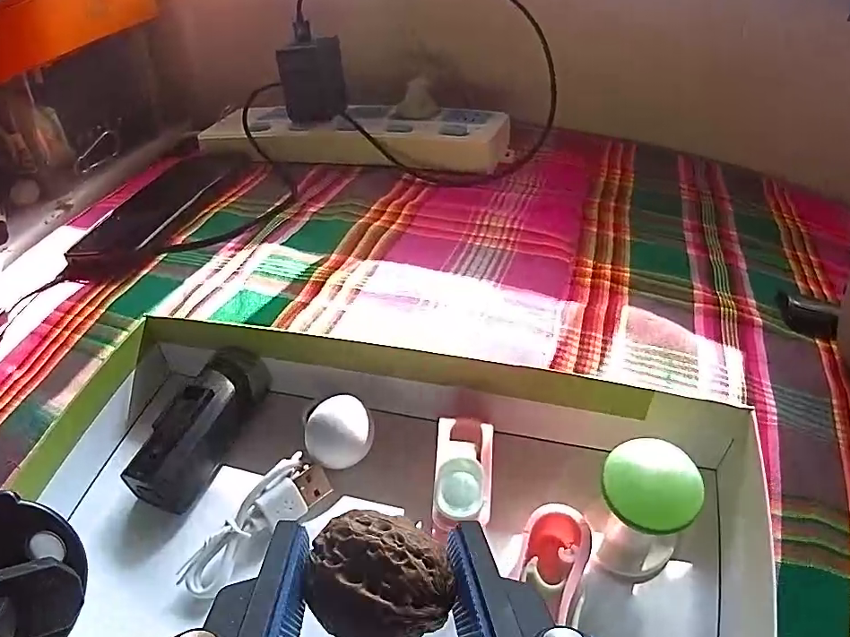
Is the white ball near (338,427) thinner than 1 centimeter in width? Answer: no
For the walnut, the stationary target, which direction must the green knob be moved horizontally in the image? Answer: left
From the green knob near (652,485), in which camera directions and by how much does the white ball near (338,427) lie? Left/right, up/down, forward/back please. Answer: left: 9.4 centimeters, up: 1.6 centimeters, forward: 4.1 centimeters
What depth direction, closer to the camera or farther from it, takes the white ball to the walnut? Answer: closer
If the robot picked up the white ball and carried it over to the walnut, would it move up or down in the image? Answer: down
